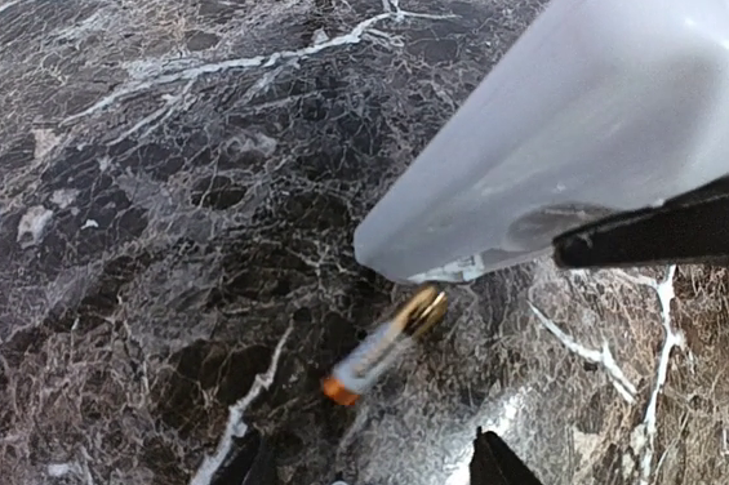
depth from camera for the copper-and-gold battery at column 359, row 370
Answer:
12.7 cm
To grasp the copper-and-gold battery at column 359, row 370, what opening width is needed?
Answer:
1.2 cm
